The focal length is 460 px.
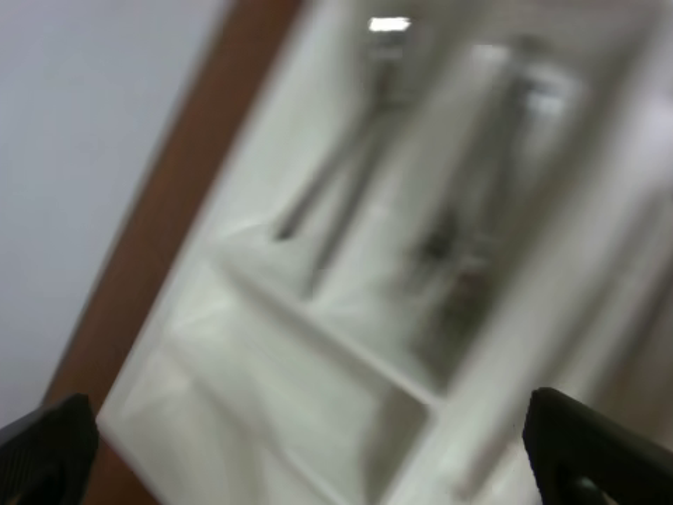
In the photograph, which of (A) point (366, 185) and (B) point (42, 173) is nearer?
(A) point (366, 185)

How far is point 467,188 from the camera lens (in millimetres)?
306

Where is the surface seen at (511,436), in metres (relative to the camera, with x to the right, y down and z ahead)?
(0.105, 0.112, 0.279)

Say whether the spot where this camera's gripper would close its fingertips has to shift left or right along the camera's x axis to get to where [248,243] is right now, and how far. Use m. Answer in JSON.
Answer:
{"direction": "left", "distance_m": 0.066}

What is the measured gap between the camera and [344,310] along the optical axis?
1.047 ft

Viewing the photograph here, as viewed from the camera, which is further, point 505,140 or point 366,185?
point 366,185

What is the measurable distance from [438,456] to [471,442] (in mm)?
25

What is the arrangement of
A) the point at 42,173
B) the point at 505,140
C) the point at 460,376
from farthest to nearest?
the point at 42,173
the point at 505,140
the point at 460,376

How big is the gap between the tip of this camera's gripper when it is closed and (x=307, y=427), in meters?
0.256

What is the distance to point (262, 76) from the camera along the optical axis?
1.338 ft

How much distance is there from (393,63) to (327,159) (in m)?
0.084

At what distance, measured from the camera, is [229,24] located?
1.433ft

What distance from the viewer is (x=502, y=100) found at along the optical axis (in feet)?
1.008

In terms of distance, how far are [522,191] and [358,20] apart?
0.180 metres

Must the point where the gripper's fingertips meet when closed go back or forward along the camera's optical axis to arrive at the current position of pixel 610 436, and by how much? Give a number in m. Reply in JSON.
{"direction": "back", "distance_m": 0.023}

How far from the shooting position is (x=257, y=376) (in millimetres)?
357

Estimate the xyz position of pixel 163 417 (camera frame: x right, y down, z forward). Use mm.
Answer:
(-147, 140, 378)

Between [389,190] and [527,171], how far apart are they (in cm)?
8.9

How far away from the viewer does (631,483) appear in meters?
0.067

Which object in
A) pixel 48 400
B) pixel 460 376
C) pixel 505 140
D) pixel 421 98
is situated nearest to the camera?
pixel 460 376

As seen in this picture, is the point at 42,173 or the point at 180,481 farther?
the point at 42,173

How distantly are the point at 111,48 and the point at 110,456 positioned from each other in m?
0.373

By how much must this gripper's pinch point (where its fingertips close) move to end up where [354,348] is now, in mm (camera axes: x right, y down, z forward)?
(16, 26, 189)

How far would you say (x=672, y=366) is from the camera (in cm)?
24.9

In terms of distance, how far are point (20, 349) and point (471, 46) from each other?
18.98 inches

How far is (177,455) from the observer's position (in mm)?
352

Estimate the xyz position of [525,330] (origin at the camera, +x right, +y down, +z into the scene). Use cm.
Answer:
(11.5, 4.8, 28.4)
